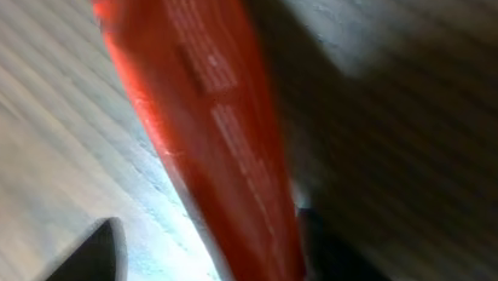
- What's the spacing between the jaw tips and the red packet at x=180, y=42 in centimetres? Just the number.
= 5.1
